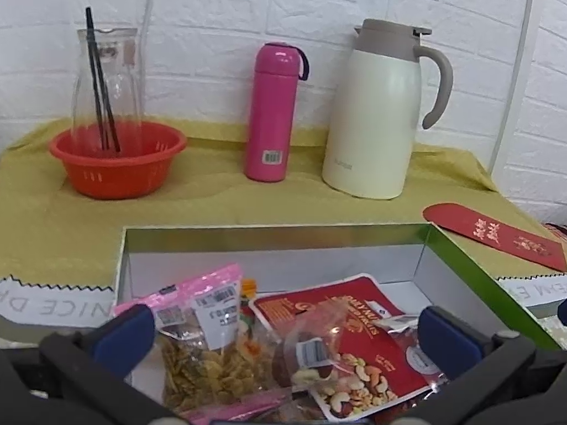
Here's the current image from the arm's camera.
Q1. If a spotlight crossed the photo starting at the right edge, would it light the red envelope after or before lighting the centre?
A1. Before.

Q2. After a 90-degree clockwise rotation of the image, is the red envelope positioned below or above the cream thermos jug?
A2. Below.

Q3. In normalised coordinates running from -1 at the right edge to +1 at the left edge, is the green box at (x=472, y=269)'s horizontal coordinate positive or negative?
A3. Negative.

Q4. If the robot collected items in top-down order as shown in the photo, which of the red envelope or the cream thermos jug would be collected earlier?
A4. The cream thermos jug.

